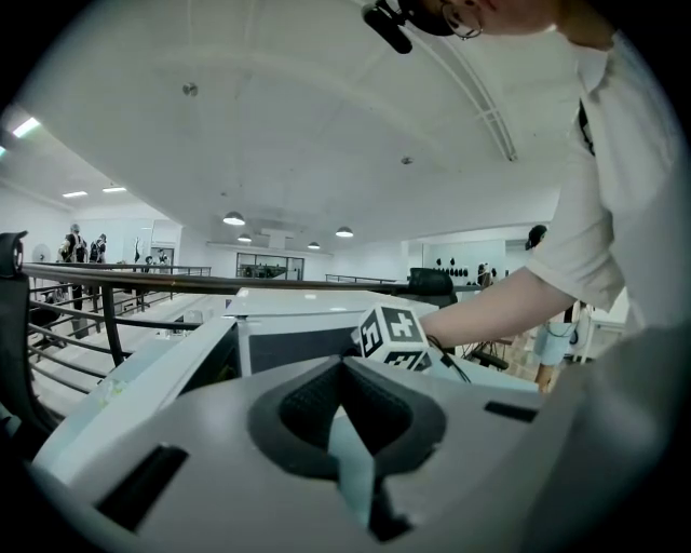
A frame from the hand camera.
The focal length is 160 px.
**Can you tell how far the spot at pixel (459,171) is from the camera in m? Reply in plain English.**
The depth is 2.90 metres.

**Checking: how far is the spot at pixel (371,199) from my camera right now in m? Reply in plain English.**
Approximately 4.69 metres.

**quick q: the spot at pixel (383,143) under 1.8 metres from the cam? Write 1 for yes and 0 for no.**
0

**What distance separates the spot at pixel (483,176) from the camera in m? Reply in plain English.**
Somewhere near 2.53 metres.

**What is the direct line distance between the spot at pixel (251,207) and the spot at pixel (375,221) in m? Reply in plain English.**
4.34 metres

